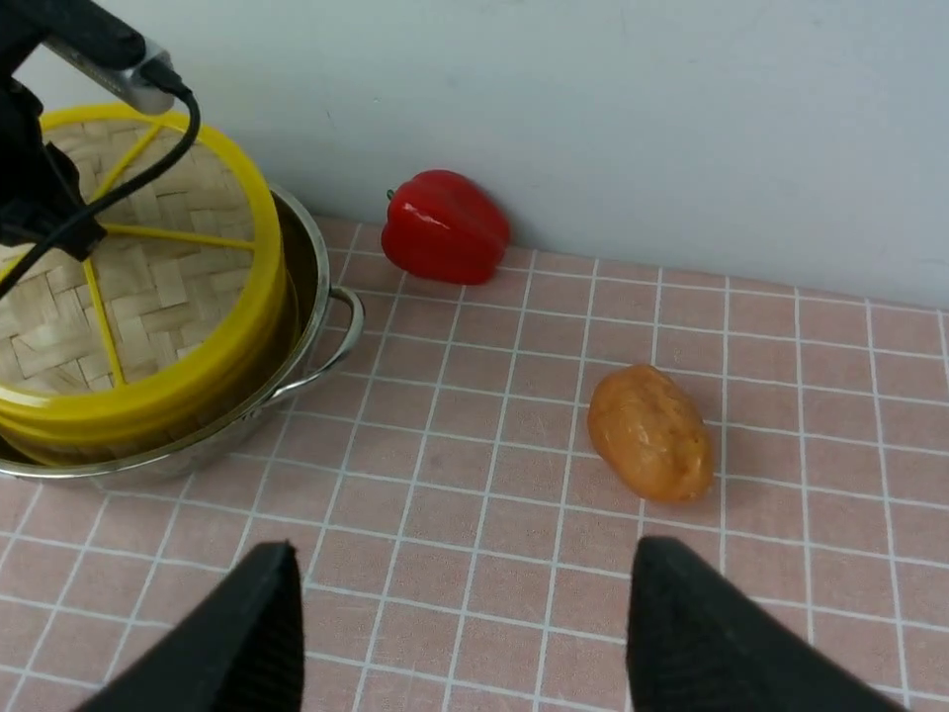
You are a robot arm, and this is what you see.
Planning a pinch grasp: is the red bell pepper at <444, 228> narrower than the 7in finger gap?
yes
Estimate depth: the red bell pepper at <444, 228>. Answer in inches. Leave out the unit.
25.2
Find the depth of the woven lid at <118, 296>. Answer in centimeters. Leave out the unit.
55.9
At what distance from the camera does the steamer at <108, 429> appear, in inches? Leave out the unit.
20.8
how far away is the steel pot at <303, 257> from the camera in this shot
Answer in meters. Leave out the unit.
0.622
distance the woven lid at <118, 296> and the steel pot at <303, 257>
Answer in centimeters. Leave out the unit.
12.7
